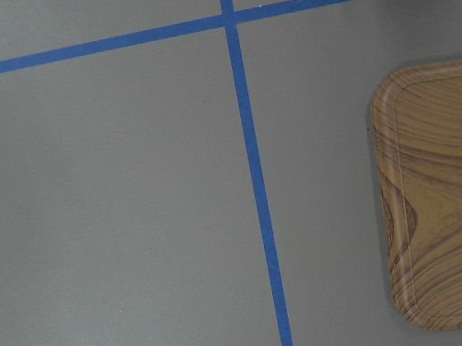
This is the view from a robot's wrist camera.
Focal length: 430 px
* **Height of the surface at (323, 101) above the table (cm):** 0.0
